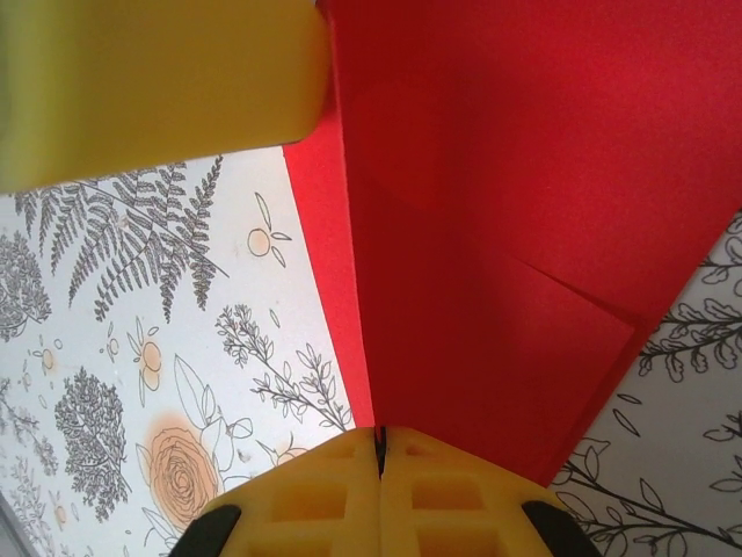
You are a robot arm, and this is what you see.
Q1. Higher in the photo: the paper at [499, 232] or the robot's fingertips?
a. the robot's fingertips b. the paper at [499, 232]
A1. b

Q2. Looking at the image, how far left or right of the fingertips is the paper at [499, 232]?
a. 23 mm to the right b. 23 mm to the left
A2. a

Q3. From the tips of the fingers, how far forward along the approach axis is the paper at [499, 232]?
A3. 15 mm.

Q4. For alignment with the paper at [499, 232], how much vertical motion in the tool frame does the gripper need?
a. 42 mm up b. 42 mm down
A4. a

